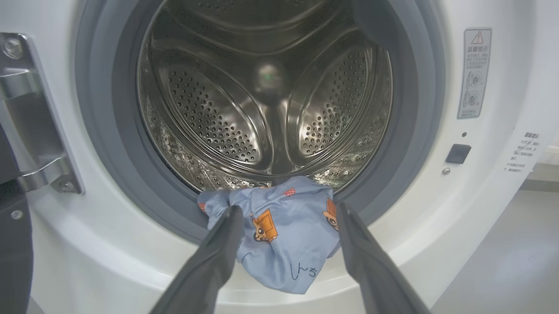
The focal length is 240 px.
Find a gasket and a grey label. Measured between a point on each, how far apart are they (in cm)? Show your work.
Gasket: at (411, 121), depth: about 24.2 cm
Grey label: at (474, 73), depth: about 21.6 cm
Gap across the image: about 6.3 cm
Depth gap = 24.2 - 21.6 = 2.6 cm
Total distance = sqrt(gap across the image^2 + depth gap^2) = sqrt(6.3^2 + 2.6^2) = 6.8 cm
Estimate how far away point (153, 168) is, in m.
0.275
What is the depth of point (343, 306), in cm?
35.4
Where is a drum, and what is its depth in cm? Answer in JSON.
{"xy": [266, 96], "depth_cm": 54.6}
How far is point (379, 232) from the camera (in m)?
0.310
